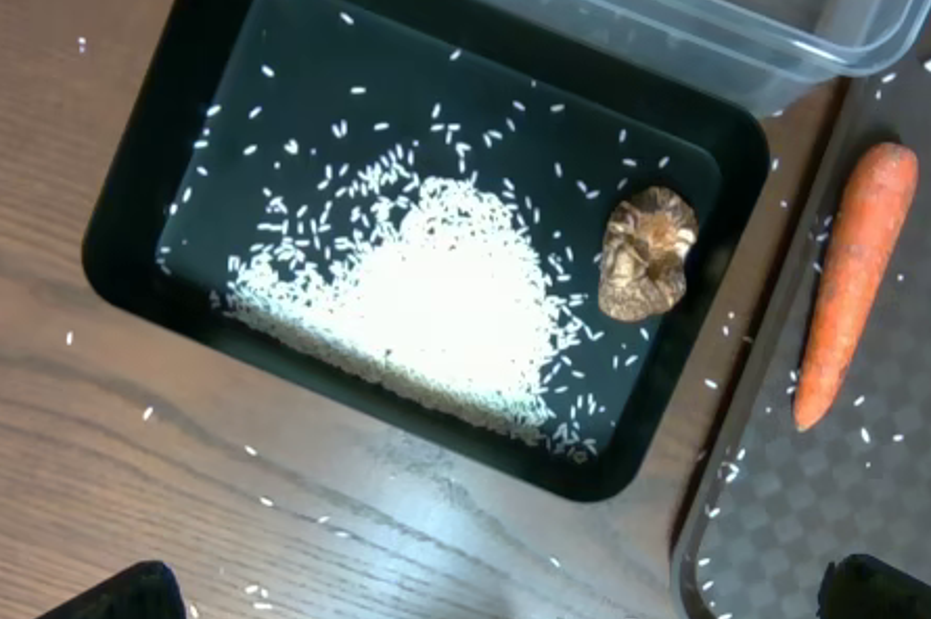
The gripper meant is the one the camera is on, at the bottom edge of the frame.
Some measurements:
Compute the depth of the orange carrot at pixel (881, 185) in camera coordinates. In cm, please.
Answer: 30.2
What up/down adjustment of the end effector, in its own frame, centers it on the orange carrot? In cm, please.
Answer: 0.7 up
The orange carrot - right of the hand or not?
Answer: Yes
